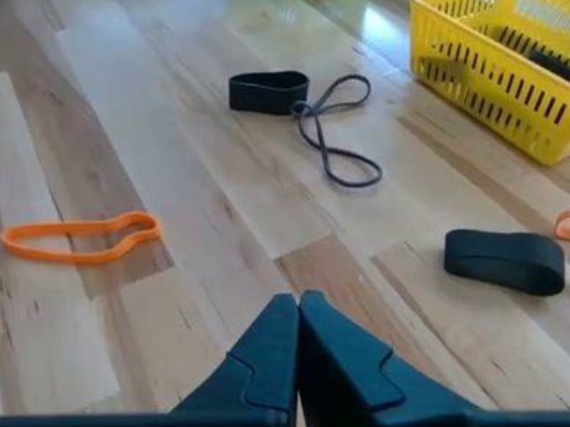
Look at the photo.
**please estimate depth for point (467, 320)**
Around 22.4 centimeters.

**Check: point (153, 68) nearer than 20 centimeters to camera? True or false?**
False.

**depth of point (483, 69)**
Around 30.9 centimeters.

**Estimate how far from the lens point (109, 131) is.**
Around 30.4 centimeters.

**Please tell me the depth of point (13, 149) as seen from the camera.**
Around 28.6 centimeters.

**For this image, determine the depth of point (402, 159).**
Around 30.2 centimeters.

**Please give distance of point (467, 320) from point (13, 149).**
Around 27.4 centimeters.

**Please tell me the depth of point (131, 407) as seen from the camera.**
Around 18.3 centimeters.

